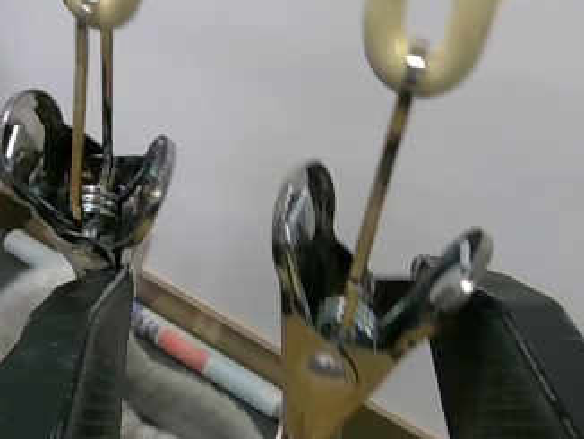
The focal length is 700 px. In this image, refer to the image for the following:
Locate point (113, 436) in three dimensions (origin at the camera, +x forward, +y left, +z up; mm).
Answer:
(83, 21, -26)

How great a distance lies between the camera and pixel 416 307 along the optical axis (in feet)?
0.29

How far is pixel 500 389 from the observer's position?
0.261 ft

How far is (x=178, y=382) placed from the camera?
0.516 ft

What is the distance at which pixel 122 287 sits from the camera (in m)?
0.09

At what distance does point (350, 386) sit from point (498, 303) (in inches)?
1.25

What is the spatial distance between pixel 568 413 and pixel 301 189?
0.143 ft

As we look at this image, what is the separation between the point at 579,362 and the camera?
74mm

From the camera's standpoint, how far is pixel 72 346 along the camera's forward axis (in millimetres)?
73

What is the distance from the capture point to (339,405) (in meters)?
0.11

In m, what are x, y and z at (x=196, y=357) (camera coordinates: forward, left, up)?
(1.094, 0.151, -0.216)

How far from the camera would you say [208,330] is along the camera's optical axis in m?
1.09

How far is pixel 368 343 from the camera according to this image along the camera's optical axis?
94mm

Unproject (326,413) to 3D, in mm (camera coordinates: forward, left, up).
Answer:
(114, -5, -31)
